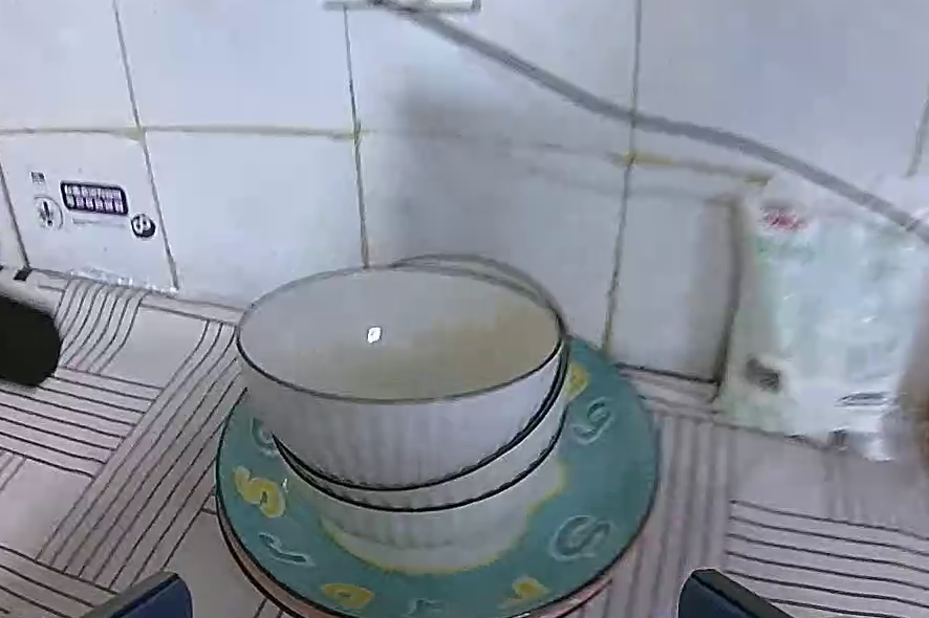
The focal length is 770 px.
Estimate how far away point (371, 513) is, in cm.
28.5
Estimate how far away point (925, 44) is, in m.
0.302
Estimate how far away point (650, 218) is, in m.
0.423
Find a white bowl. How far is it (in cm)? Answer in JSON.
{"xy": [337, 346], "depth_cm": 30.1}
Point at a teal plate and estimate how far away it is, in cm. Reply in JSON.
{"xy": [581, 530], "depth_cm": 33.6}
